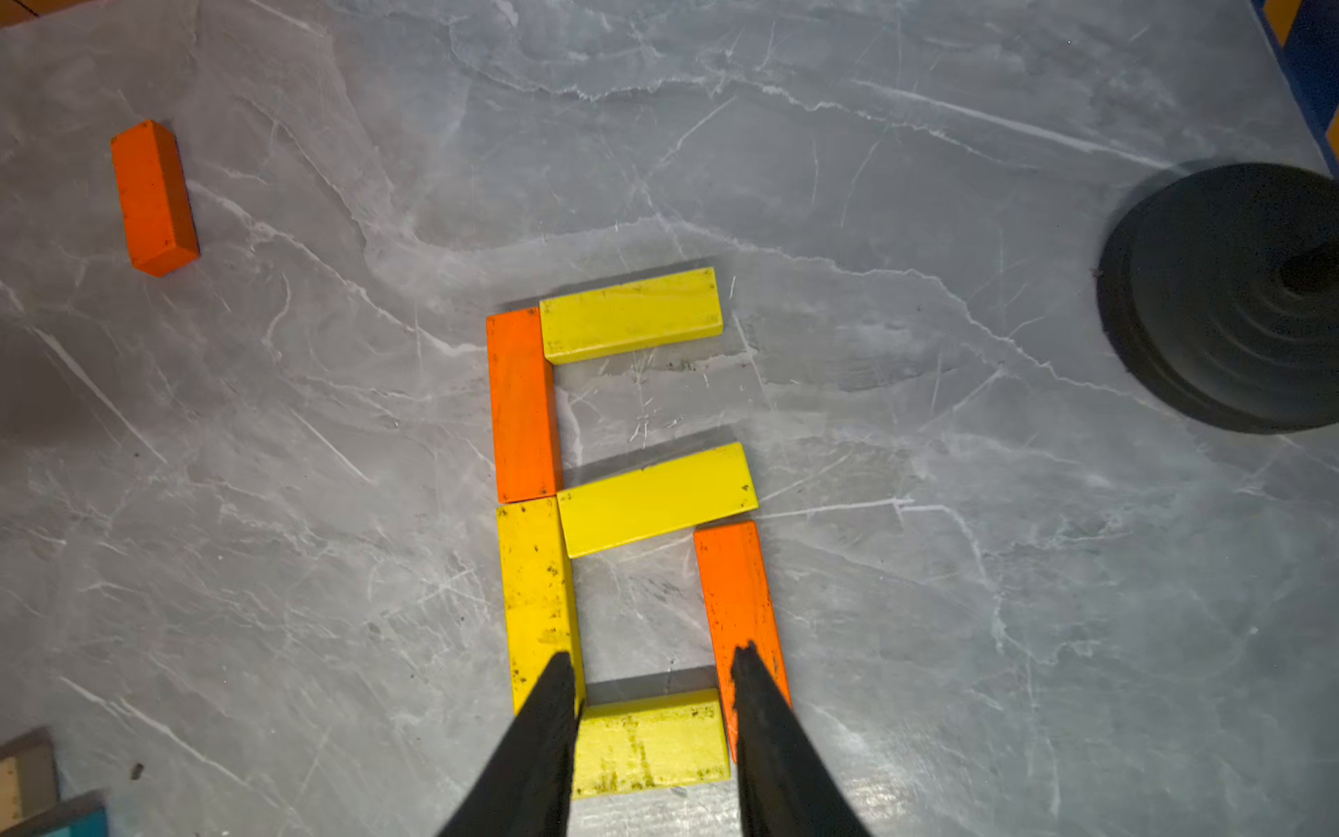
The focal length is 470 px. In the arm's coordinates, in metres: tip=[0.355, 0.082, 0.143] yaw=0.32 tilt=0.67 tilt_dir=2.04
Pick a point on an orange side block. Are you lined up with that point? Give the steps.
Orange side block: at (735, 593)
Spot straight below the gripper: (691, 582)
Error right in the image ≈ 0.020 m
Error up in the image ≈ -0.002 m
Image right, in the arm's axes = (cos(yaw), sin(yaw)) = (cos(0.32), sin(0.32)) = (0.949, 0.315)
Image up, in the arm's axes = (-sin(yaw), cos(yaw)) = (-0.315, 0.949)
Move = error right · image right + error up · image up = 0.020 · (0.949, 0.315) + (-0.002) · (-0.315, 0.949) = (0.020, 0.004) m
Target = tip + move = (0.355, 0.082) + (0.020, 0.004) = (0.375, 0.086) m
Length of the move = √(0.020² + 0.004²) = 0.02040 m
Lined up (within 0.02 m)? 0.02040 ≥ 0.02, so no
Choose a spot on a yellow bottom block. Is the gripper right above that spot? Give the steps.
Yellow bottom block: at (651, 745)
Spot straight below the gripper: (691, 582)
Error right in the image ≈ -0.017 m
Error up in the image ≈ -0.061 m
Image right, in the arm's axes = (cos(yaw), sin(yaw)) = (cos(0.32), sin(0.32)) = (0.949, 0.315)
Image up, in the arm's axes = (-sin(yaw), cos(yaw)) = (-0.315, 0.949)
Move = error right · image right + error up · image up = -0.017 · (0.949, 0.315) + (-0.061) · (-0.315, 0.949) = (0.003, -0.063) m
Target = tip + move = (0.355, 0.082) + (0.003, -0.063) = (0.358, 0.019) m
Length of the move = √(0.003² + (-0.063)²) = 0.063 m
Lined up (within 0.02 m)? 0.063 ≥ 0.02, so no
